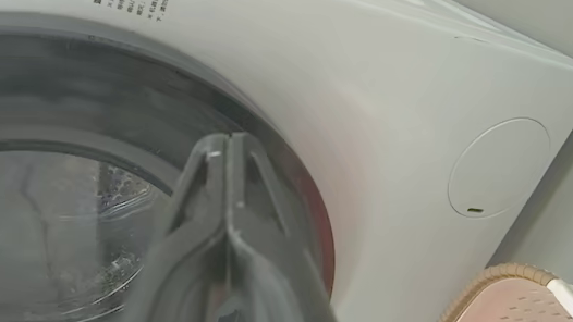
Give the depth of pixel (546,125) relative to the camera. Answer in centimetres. 52.4 centimetres
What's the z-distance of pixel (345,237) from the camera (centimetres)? 51.7 centimetres
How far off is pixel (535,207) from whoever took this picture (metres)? 0.591 metres
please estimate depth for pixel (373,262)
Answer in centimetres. 54.6 centimetres
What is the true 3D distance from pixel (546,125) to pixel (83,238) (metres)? 0.449 metres
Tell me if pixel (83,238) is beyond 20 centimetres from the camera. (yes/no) yes
